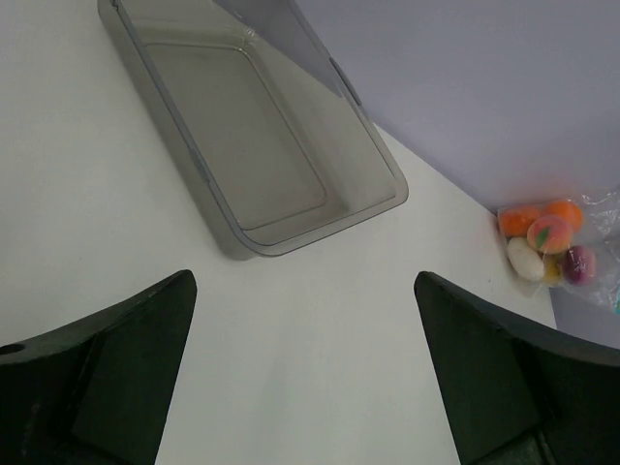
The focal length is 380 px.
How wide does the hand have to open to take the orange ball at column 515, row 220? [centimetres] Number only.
7.5
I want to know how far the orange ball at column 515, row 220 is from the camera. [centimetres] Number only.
80.0
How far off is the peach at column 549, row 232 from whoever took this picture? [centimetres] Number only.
72.1
